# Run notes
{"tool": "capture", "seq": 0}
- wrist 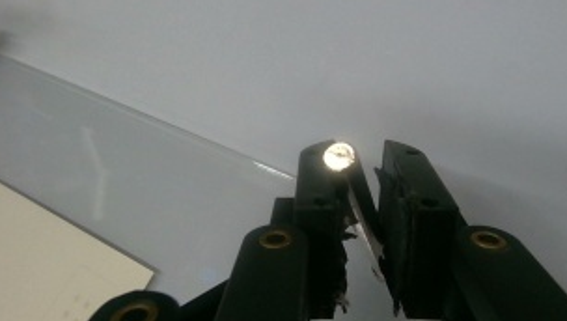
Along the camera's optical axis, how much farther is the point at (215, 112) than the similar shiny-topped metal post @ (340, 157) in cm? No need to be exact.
9cm.
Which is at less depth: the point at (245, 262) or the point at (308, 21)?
The point at (245, 262).
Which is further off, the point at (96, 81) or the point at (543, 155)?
The point at (96, 81).
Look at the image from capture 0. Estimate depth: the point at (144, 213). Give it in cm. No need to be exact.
17cm.
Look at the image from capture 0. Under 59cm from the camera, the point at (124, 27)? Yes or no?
Yes.
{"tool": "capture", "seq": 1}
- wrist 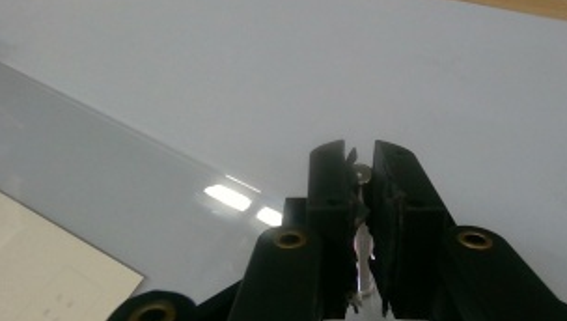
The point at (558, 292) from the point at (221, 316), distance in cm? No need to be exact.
12cm.
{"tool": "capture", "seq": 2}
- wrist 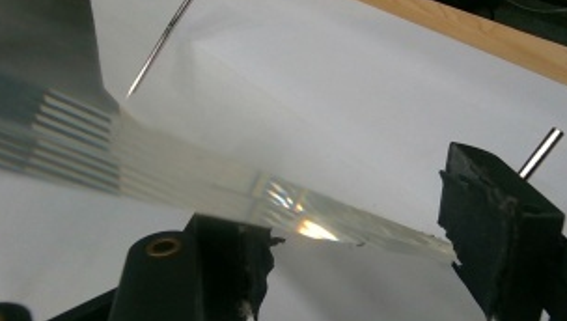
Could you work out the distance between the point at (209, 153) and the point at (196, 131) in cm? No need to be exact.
3cm.
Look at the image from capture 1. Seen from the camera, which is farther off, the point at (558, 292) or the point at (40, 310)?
The point at (40, 310).
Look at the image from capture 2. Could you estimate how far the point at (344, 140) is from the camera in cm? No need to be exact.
26cm.
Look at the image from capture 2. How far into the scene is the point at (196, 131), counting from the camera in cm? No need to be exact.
28cm.
